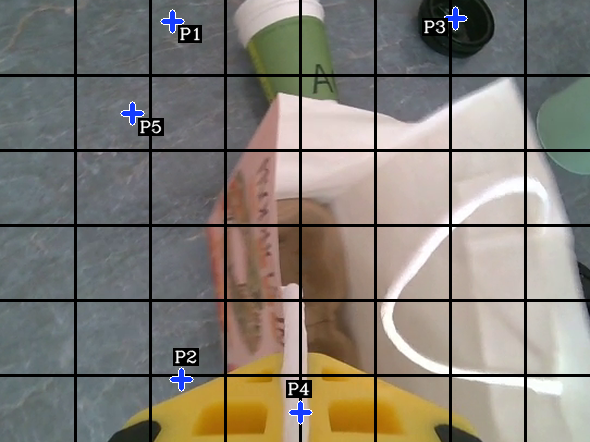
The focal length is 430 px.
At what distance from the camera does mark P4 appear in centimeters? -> Somewhere near 6.6 cm.
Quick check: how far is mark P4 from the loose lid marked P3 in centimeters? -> Looks like 55.6 cm.
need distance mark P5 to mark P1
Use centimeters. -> approx 11.7 cm
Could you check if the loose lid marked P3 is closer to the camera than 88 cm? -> Yep.
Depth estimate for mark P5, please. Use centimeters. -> Roughly 43.0 cm.
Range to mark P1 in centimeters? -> Roughly 46.1 cm.
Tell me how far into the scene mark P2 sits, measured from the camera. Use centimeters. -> About 38.4 cm.
